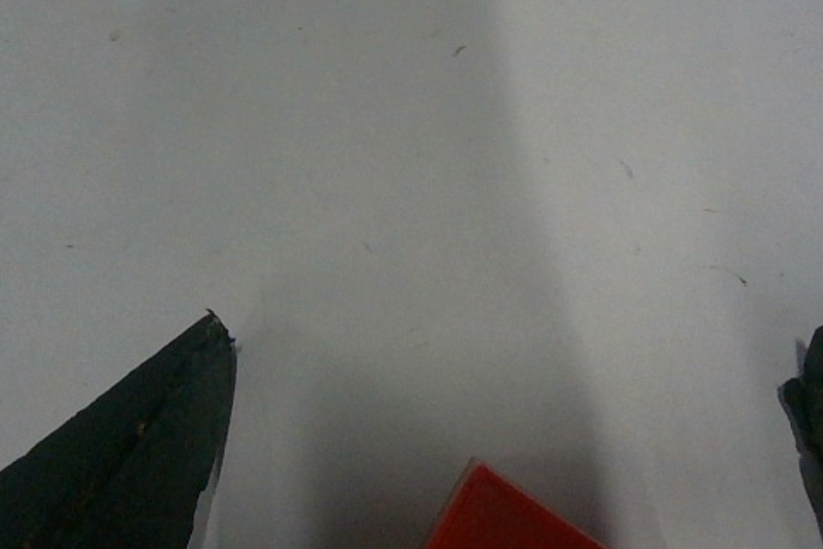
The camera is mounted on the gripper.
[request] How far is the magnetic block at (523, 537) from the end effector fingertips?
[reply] Something like 0.031 meters.
